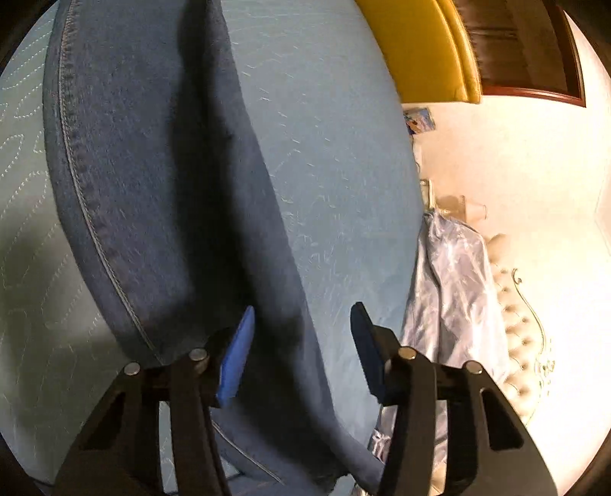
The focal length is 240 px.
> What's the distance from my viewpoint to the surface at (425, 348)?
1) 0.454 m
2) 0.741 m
2)
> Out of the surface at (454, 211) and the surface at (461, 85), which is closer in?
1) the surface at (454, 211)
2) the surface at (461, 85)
2)
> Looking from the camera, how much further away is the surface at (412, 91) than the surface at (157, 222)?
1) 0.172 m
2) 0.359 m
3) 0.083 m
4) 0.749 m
4)
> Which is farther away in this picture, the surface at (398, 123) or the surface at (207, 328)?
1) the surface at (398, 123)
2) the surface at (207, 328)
1)
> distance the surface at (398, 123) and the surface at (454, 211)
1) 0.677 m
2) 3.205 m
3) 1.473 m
3)
